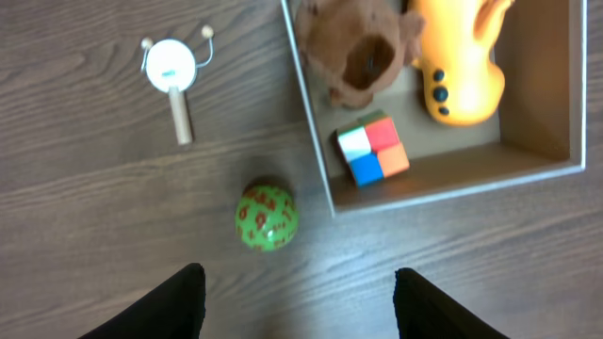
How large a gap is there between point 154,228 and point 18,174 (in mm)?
168

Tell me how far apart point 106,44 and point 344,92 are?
258 mm

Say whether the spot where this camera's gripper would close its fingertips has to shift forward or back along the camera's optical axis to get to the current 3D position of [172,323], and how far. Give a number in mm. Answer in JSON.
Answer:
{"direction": "back", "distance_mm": 23}

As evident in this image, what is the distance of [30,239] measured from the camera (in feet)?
1.237

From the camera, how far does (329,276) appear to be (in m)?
0.369

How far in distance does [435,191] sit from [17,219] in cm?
47.3

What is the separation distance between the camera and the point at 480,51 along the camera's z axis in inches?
9.08

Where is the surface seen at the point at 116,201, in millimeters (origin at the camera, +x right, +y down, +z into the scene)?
(-219, 35, 356)

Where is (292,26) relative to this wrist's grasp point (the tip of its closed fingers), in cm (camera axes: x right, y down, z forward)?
(-0.6, -13.1, 11.0)

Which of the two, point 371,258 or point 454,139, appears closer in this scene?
point 454,139

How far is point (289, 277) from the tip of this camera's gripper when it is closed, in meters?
0.294

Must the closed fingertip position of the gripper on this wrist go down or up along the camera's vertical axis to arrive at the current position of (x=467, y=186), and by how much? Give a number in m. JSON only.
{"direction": "up", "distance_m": 0.022}

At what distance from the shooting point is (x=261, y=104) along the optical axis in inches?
12.50

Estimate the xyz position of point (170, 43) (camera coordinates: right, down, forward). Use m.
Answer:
(-0.129, -0.124, 0.296)

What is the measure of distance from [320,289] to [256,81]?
25.5 centimetres

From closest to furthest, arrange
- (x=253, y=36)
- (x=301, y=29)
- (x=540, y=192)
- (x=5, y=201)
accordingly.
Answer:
(x=301, y=29) → (x=253, y=36) → (x=540, y=192) → (x=5, y=201)

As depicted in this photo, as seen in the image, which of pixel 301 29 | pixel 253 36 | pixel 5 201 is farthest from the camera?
pixel 5 201

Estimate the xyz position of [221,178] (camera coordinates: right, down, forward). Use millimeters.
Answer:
(-90, 9, 342)

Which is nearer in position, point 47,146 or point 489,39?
point 489,39

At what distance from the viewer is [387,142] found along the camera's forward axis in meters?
0.270

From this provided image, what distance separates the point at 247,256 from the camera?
0.367 m

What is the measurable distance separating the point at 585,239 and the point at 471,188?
9.15 inches

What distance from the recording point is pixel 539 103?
24.3cm

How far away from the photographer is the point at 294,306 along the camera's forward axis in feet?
1.258

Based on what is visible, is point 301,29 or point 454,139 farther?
point 454,139

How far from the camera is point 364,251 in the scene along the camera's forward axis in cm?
35.8
